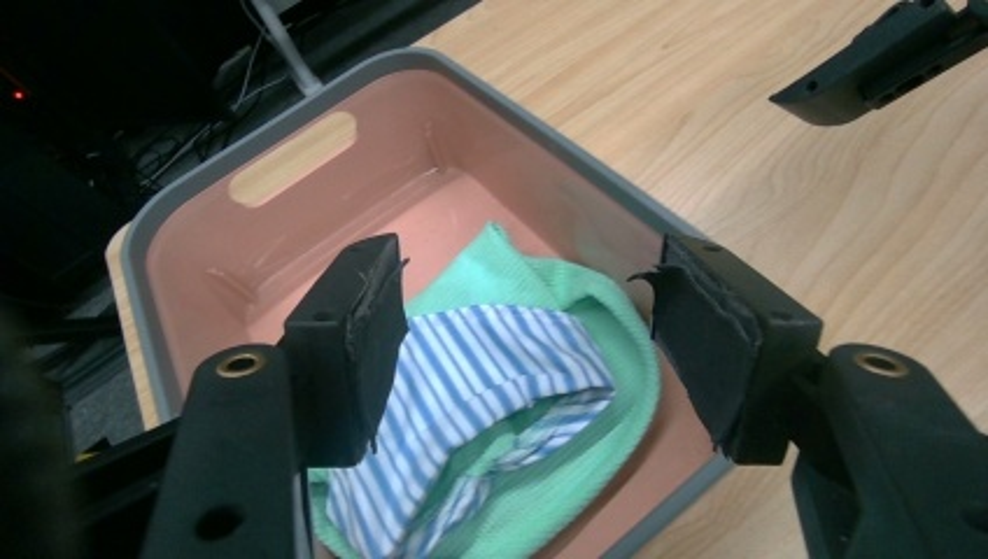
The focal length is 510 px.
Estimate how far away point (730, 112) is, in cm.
32.3
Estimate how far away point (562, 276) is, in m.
0.265
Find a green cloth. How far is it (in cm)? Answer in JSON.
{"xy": [539, 494], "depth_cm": 21.5}
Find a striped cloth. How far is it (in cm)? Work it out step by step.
Location: (499, 362)
Endpoints: (327, 509), (570, 316)
Apparent span = √((570 - 327)² + (509 - 316)²) = 310 px
Actual span ≈ 13.7 cm
Distance from the camera = focal length · actual span / apparent span = 510 · 13.7 / 310 = 22.5 cm
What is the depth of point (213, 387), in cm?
6.6
